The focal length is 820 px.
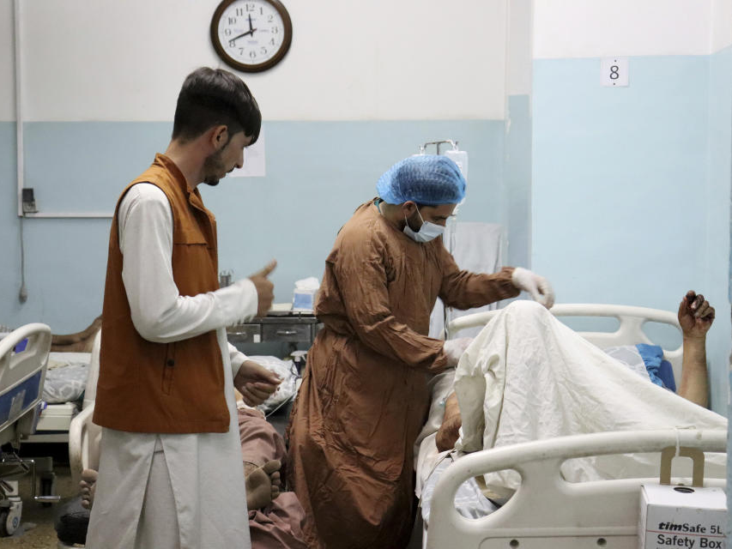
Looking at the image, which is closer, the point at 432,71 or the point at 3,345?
the point at 3,345

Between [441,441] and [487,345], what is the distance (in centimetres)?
46

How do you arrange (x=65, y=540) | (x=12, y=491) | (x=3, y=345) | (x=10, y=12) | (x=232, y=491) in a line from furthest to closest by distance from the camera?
1. (x=10, y=12)
2. (x=12, y=491)
3. (x=3, y=345)
4. (x=65, y=540)
5. (x=232, y=491)

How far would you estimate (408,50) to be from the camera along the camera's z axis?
196 inches

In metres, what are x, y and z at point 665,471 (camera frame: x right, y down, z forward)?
(0.66, 0.43, 1.83)

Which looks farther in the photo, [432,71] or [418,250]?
[432,71]

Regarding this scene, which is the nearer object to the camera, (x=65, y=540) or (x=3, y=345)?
(x=65, y=540)

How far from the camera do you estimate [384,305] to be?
9.00 feet

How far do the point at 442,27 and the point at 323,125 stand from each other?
36.4 inches

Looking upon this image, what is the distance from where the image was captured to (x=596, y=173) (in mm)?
3544

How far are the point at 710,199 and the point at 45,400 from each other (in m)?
3.21

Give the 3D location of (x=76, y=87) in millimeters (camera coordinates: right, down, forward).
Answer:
(-1768, -1141, 5011)

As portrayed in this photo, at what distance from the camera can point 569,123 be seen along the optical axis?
3.54m

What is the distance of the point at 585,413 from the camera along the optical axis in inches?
85.0

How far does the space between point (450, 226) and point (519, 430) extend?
7.05 ft

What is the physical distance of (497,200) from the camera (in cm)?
505

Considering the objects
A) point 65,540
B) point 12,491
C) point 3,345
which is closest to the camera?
point 65,540

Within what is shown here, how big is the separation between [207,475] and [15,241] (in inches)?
153

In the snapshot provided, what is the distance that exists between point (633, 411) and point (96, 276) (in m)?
3.82

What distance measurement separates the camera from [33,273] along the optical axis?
200 inches

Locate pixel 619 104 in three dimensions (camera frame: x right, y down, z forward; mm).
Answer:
(1071, -721, 3504)

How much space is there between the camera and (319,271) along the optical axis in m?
5.11

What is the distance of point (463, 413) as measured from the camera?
7.53ft
